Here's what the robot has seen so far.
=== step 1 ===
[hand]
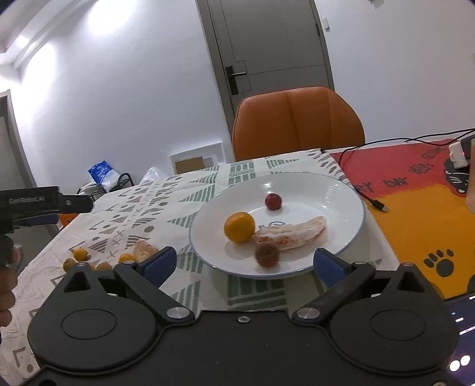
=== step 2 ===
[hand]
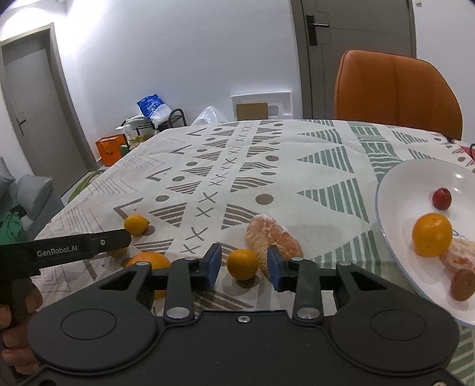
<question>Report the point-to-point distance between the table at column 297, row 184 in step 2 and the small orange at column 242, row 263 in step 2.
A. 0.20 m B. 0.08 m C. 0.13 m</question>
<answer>C</answer>
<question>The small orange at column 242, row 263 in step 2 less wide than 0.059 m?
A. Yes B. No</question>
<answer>A</answer>
